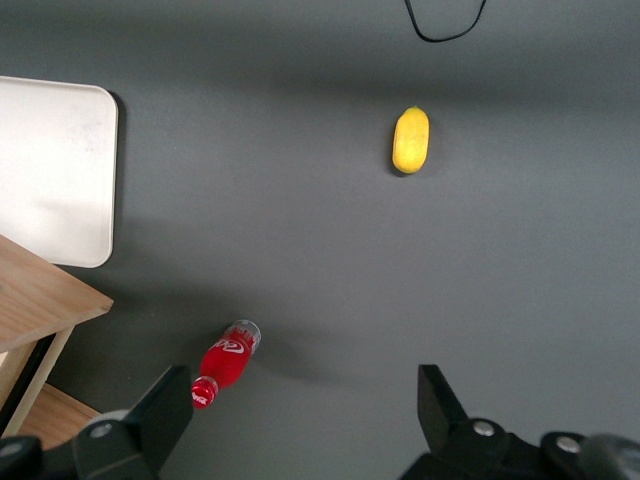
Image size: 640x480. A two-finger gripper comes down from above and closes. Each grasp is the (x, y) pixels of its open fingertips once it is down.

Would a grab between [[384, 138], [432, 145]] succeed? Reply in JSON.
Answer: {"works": true}

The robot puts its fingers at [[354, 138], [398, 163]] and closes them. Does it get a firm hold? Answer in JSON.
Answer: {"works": false, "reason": "finger_hits_object"}

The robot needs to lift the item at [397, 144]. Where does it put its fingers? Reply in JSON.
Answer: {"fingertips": [[386, 138], [431, 144]]}

